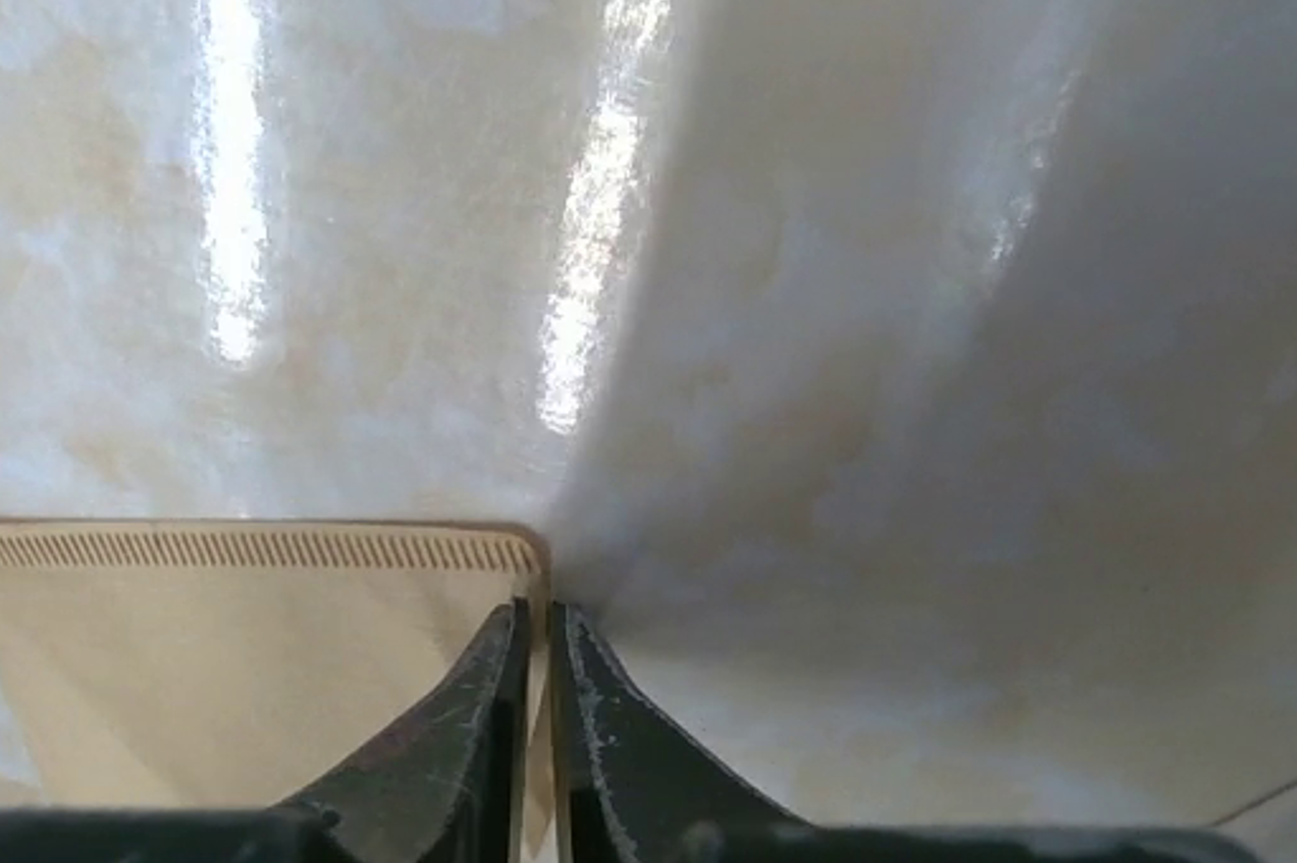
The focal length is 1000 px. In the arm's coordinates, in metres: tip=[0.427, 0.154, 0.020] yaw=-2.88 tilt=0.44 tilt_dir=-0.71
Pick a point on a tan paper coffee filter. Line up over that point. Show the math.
Tan paper coffee filter: pixel (186, 661)
Where the gripper would land: (545, 614)
Offset right in the image ≈ -0.066 m
Offset up in the image ≈ -0.023 m
Image right, in the arm's axes = (cos(yaw), sin(yaw)) = (cos(-2.88), sin(-2.88)) = (-0.966, -0.259)
Image up, in the arm's axes = (-sin(yaw), cos(yaw)) = (0.259, -0.966)
Move = offset right × image right + offset up × image up = -0.066 × (-0.966, -0.259) + (-0.023) × (0.259, -0.966) = (0.058, 0.039) m
Goal = tip + move = (0.427, 0.154) + (0.058, 0.039) = (0.485, 0.193) m
Length of the move = √(0.058² + 0.039²) = 0.070 m
Lined up before the move (within 0.02 m)? 0.070 ≥ 0.02, so no
